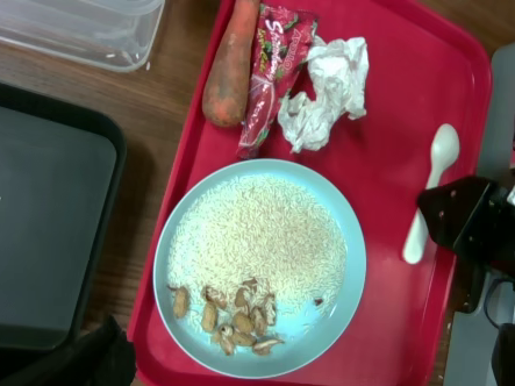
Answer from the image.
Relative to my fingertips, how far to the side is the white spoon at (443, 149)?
right 0.141 m
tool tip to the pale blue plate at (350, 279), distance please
~0.269 m
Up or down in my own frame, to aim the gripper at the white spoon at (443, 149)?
down
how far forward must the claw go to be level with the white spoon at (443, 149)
~0.329 m
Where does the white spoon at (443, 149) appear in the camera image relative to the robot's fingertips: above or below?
above
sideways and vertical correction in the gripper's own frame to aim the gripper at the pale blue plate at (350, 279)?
right 0.035 m, down 0.146 m
